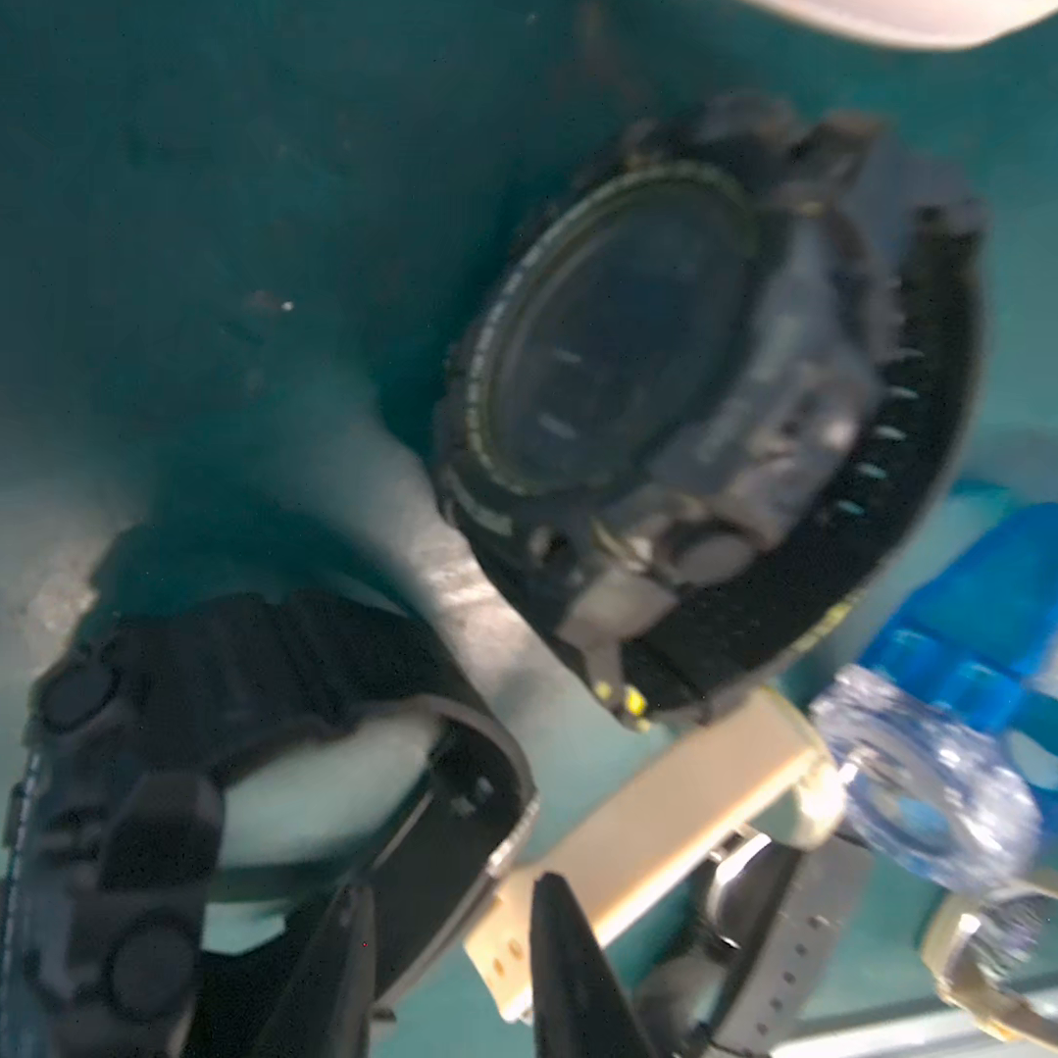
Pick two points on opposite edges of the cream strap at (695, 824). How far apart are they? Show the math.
Physical span ≈ 7.0 cm
Edge pixels: (474, 964), (823, 744)
Span in pixels = √((823 - 474)² + (964 - 744)²) = 413 px
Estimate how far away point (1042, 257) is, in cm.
11.7
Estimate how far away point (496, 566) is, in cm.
7.8
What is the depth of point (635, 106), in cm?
9.3
